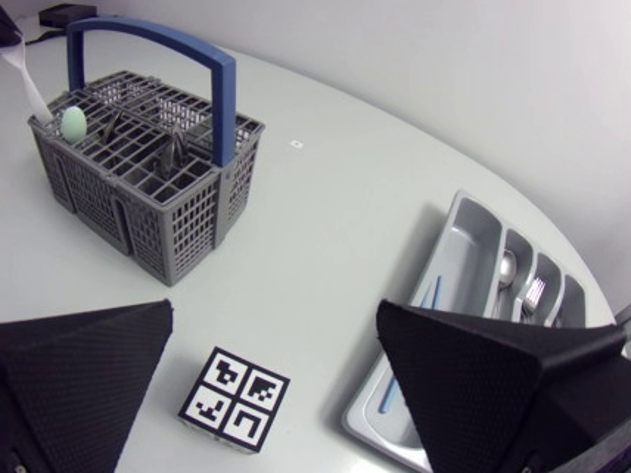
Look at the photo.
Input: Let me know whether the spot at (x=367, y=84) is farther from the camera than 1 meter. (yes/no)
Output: No.
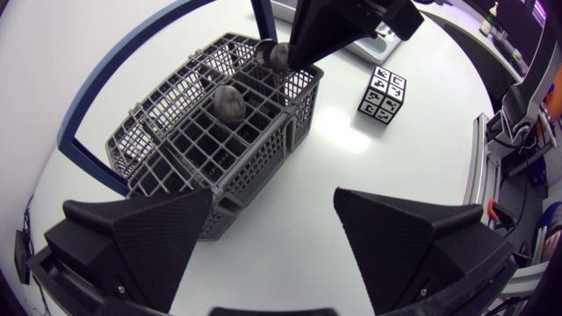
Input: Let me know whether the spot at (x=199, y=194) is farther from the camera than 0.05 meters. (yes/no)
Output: Yes.
